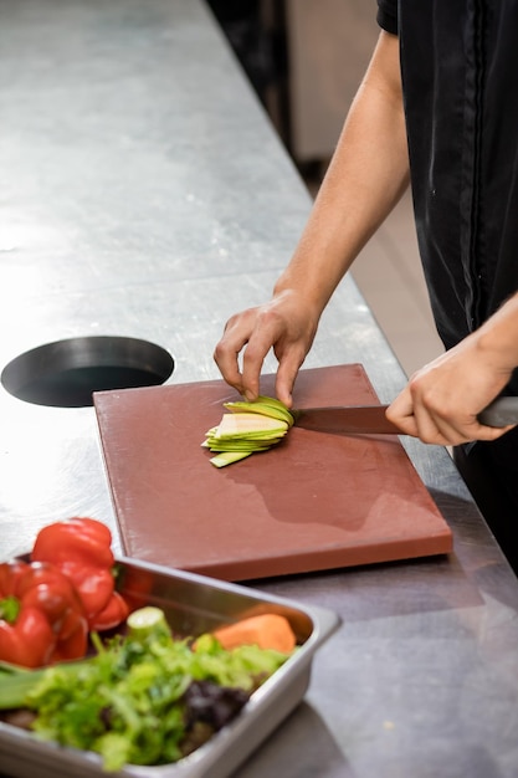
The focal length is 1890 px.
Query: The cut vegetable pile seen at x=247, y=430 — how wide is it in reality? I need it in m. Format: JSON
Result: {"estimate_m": 0.06}
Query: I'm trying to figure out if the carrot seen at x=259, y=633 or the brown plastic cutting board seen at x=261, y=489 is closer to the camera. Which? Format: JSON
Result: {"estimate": "carrot"}
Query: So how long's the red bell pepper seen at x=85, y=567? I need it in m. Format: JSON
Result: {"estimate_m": 0.10}
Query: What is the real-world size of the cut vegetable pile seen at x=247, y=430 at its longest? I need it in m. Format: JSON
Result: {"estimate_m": 0.09}
